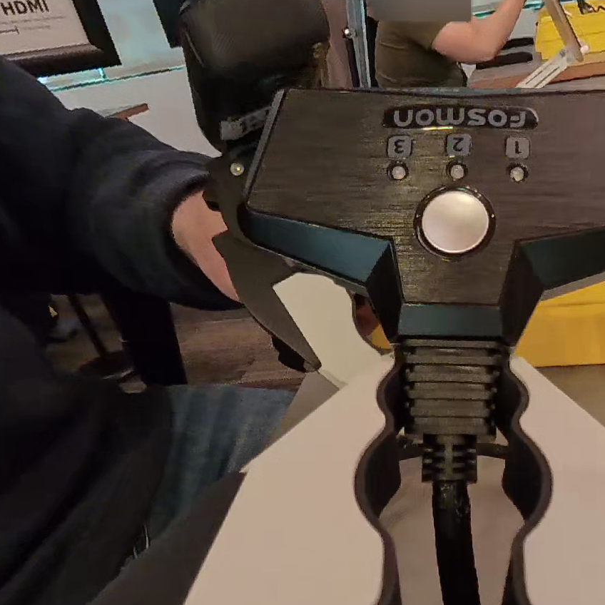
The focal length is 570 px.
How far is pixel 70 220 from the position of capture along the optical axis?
482mm

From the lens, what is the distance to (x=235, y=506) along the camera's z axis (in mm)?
88

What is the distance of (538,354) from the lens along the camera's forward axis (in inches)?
14.85

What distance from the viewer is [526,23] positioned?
3.650m

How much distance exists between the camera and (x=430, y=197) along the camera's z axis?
0.129m

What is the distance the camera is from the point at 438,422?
117 millimetres

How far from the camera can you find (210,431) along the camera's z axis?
448 millimetres

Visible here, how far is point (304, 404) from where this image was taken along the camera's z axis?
430mm
